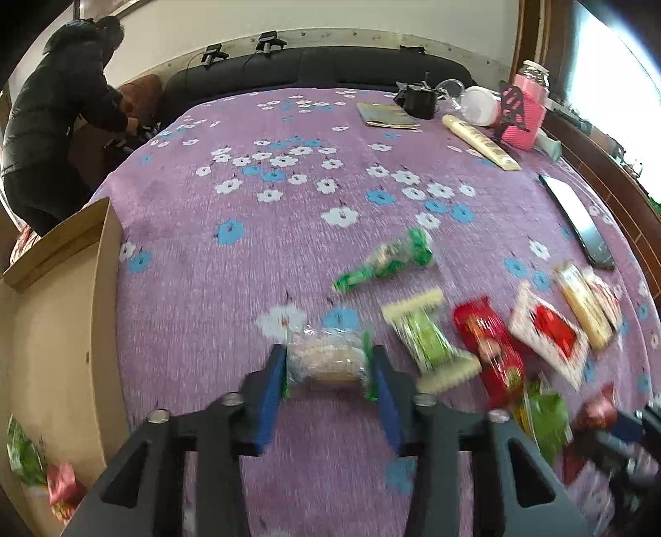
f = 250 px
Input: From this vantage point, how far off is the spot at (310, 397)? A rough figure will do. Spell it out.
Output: one hundred sixteen millimetres
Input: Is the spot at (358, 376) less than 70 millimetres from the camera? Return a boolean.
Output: false
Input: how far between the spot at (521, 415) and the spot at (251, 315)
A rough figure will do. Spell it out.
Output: one hundred fifty-three millimetres
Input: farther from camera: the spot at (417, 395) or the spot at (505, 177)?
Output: the spot at (505, 177)
